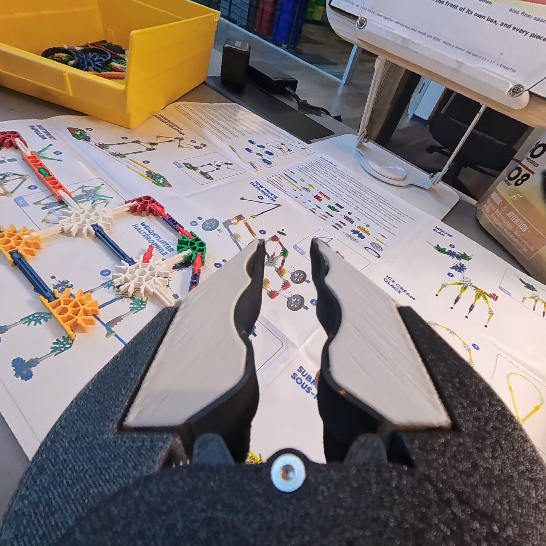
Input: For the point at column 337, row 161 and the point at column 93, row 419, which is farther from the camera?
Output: point at column 337, row 161
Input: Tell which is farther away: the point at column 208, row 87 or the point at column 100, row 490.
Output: point at column 208, row 87
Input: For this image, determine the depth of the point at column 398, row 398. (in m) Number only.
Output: 0.066
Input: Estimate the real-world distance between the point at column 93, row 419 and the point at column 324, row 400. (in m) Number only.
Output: 0.051
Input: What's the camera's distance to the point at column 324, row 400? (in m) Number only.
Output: 0.075
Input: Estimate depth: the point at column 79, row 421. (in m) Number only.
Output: 0.066
